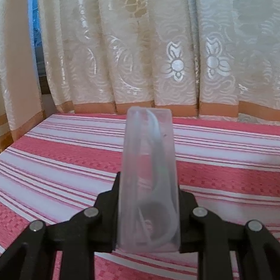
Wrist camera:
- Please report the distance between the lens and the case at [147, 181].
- 7cm
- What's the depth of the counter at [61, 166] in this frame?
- 27cm
